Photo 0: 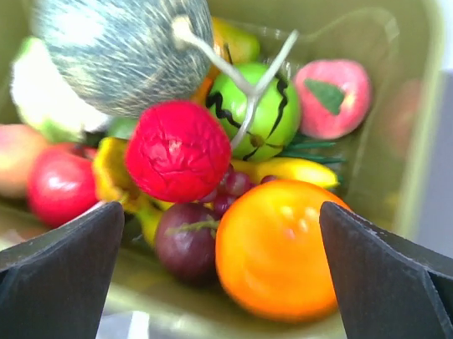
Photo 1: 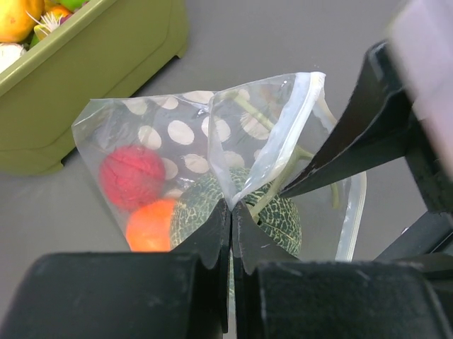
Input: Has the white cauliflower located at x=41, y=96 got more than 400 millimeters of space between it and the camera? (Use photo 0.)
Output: No
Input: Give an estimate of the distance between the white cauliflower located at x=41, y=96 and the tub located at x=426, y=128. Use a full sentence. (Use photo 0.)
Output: The distance from the white cauliflower located at x=41, y=96 to the tub located at x=426, y=128 is 295 millimeters.
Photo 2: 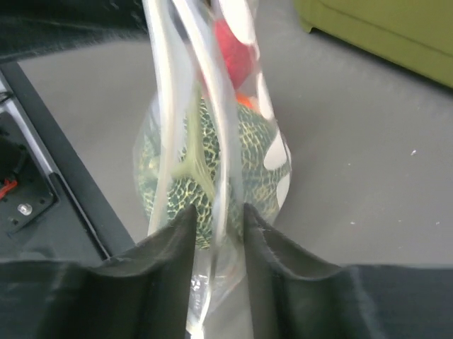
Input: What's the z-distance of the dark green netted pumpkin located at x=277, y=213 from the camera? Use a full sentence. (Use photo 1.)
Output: The dark green netted pumpkin located at x=277, y=213 has a depth from the camera of 208 millimeters.
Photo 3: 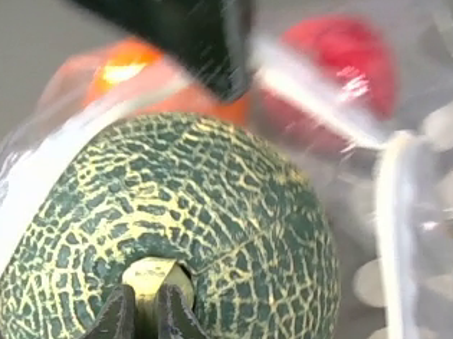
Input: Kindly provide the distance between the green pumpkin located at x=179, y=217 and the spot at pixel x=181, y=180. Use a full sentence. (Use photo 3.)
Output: The distance of the green pumpkin located at x=179, y=217 from the spot at pixel x=181, y=180 is about 12 millimeters.
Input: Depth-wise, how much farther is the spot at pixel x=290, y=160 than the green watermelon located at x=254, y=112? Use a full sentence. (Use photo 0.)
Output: The difference in camera distance, the spot at pixel x=290, y=160 minus the green watermelon located at x=254, y=112, is 37 millimeters.
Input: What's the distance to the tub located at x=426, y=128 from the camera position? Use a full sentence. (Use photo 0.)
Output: The distance from the camera to the tub located at x=426, y=128 comes out to 181 millimeters.
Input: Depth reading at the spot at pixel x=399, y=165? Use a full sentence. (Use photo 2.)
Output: The photo places the spot at pixel x=399, y=165 at a depth of 299 millimeters.
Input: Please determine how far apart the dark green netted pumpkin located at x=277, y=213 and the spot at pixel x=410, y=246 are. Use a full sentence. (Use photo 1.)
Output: As the crow flies, the dark green netted pumpkin located at x=277, y=213 to the spot at pixel x=410, y=246 is 219 millimeters.
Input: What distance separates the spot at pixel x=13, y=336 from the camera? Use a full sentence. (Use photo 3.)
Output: From where the picture was taken, the spot at pixel x=13, y=336 is about 160 millimeters away.
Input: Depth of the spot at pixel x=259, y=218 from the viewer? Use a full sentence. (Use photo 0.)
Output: The spot at pixel x=259, y=218 appears at a camera distance of 181 millimeters.
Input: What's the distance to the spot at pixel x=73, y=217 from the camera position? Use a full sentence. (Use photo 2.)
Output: The photo places the spot at pixel x=73, y=217 at a depth of 340 millimeters.
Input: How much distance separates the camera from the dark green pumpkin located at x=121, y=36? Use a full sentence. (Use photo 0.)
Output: The distance between the lens and the dark green pumpkin located at x=121, y=36 is 188 millimeters.
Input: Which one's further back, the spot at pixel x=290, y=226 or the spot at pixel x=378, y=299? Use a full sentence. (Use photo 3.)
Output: Comparing how far the spot at pixel x=290, y=226 and the spot at pixel x=378, y=299 are from the camera, the farther is the spot at pixel x=378, y=299.
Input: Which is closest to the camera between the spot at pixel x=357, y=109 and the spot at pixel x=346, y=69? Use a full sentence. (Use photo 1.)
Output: Measured from the camera, the closer of the spot at pixel x=357, y=109 and the spot at pixel x=346, y=69 is the spot at pixel x=357, y=109.
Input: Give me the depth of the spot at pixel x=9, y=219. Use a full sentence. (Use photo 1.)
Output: Along the camera's viewing axis, the spot at pixel x=9, y=219 is 378 millimeters out.
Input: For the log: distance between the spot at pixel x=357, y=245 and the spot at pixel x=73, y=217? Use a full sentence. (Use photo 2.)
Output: The segment joining the spot at pixel x=357, y=245 and the spot at pixel x=73, y=217 has a length of 327 millimeters.
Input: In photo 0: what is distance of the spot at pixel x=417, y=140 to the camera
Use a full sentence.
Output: The camera is separated from the spot at pixel x=417, y=140 by 179 millimeters.
